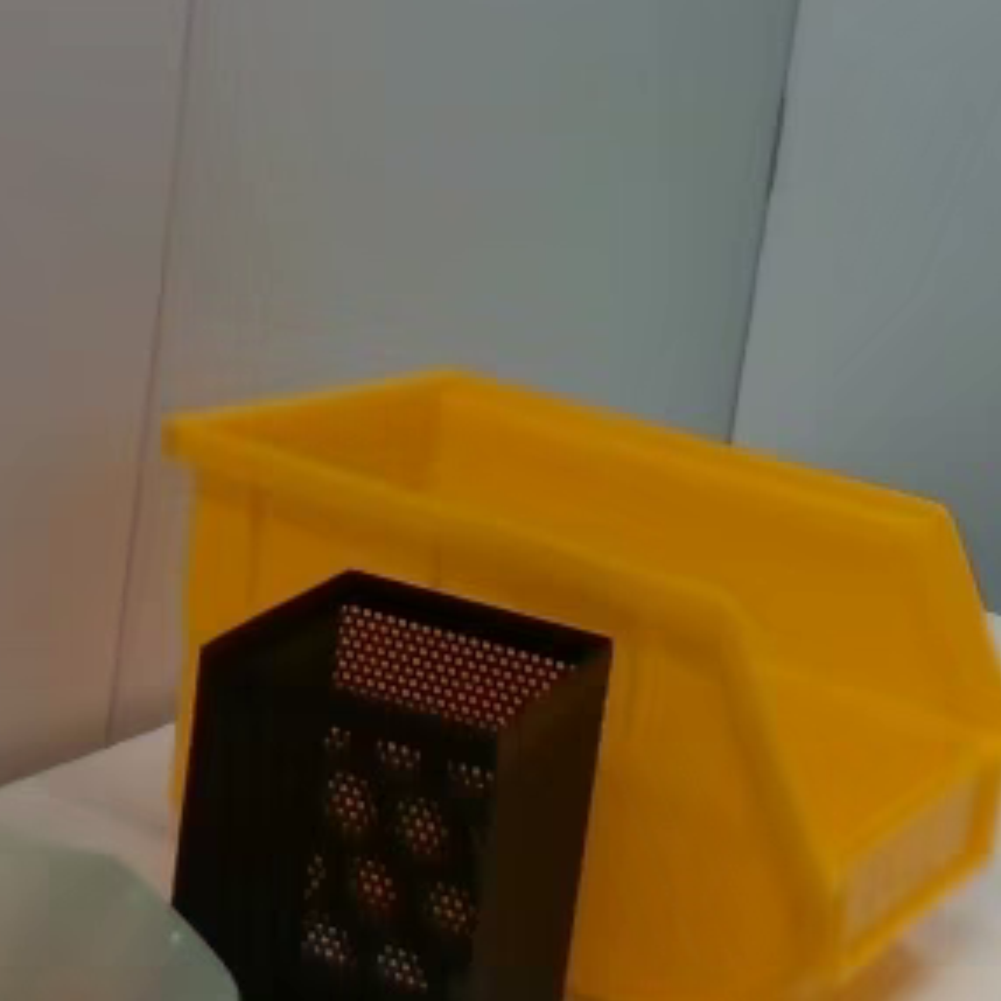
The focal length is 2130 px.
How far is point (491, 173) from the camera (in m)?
0.816
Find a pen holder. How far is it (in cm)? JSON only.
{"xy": [383, 834], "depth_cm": 44.5}
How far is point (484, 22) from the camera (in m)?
0.791
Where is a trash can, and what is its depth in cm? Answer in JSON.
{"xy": [645, 698], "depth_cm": 52.3}
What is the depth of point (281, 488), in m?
0.571
